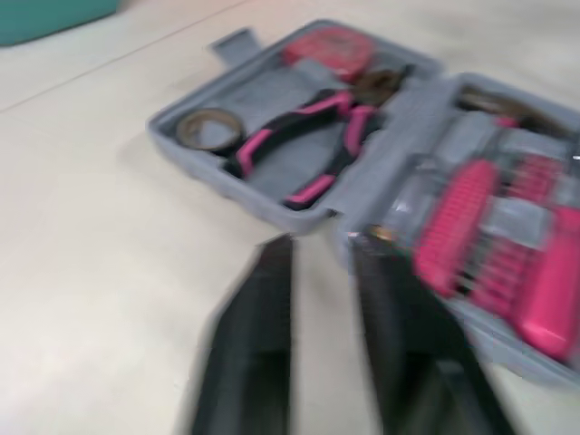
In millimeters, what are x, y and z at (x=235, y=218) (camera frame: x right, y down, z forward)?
(-29, 1, 184)

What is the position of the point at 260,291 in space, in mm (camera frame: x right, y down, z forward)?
(-6, 15, 71)

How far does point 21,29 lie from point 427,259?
1.107 ft

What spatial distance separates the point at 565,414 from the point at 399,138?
0.151m

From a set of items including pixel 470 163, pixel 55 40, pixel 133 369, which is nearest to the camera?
pixel 133 369

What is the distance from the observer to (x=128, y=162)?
7.98 inches

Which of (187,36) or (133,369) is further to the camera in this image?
(187,36)

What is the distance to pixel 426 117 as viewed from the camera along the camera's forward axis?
0.230 m

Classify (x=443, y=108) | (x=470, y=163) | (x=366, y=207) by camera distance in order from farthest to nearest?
1. (x=443, y=108)
2. (x=470, y=163)
3. (x=366, y=207)

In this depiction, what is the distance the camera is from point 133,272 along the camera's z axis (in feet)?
0.529

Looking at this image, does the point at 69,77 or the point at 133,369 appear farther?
the point at 69,77

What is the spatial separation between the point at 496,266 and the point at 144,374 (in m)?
0.159

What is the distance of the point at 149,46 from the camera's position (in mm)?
286

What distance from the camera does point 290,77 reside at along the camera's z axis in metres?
0.259

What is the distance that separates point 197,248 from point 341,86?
0.157 m

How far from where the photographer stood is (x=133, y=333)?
144 millimetres

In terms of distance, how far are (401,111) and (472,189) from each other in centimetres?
7.2

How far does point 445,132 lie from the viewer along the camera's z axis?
229 mm

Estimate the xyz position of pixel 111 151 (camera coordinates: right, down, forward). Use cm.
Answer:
(-10.4, -3.8, 20.7)

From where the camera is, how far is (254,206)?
18.2 cm

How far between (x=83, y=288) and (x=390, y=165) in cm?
16.3

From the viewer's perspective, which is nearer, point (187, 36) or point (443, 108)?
point (443, 108)

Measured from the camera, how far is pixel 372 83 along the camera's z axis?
0.252m
